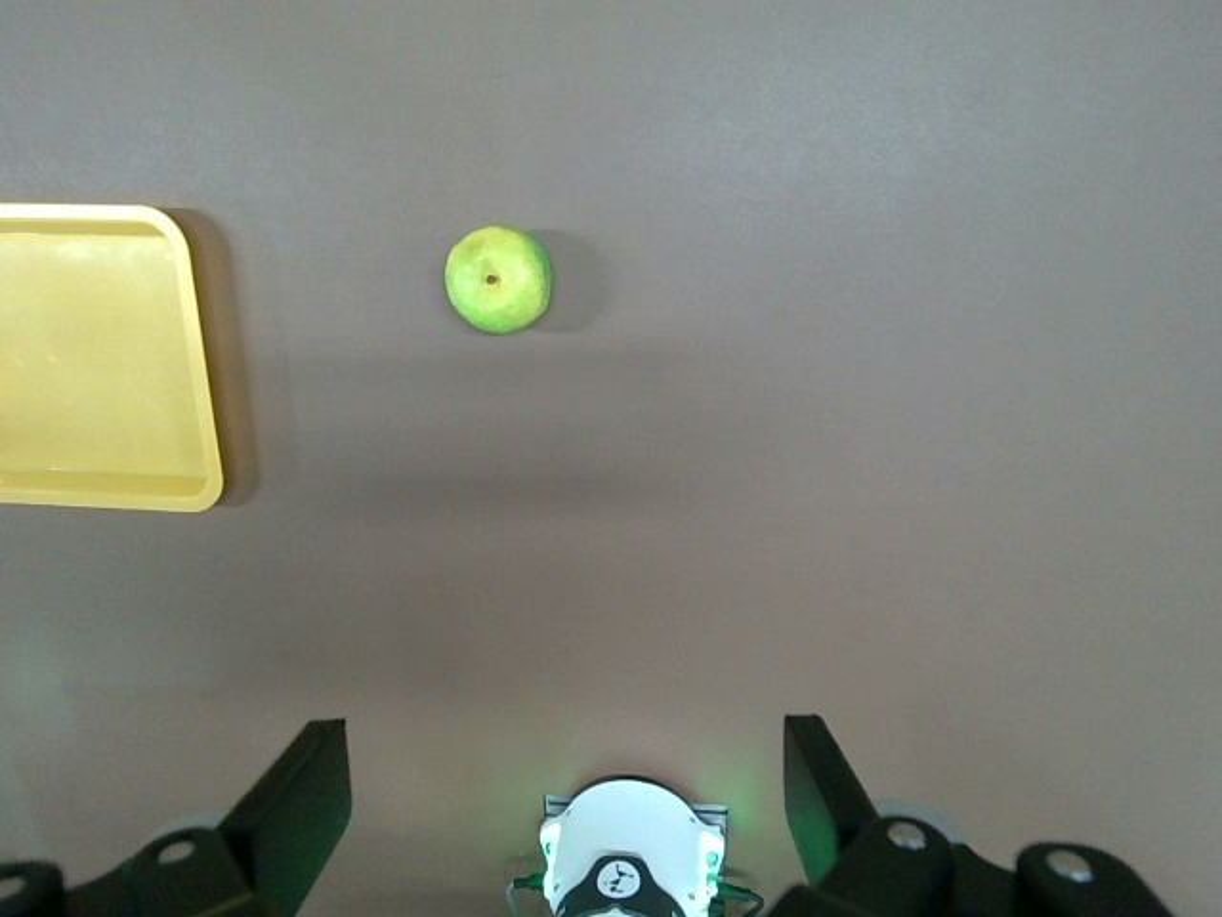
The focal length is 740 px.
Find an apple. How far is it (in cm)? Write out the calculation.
Position in the image: (499, 272)
Edges: (498, 226), (498, 333)
Size in the image = 333 - 226 = 107 px
Physical size: about 7.7 cm
Depth = focal length * physical size / size in the image = 740 * 7.7 / 107 = 53.3 cm
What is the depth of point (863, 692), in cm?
68.3
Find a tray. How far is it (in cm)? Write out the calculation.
Position in the image: (107, 425)
Edges: (111, 207), (111, 507)
Size in the image = 507 - 207 = 300 px
Physical size: about 26.5 cm
Depth = focal length * physical size / size in the image = 740 * 26.5 / 300 = 65.4 cm
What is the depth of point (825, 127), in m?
0.543
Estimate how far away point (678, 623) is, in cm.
68.1
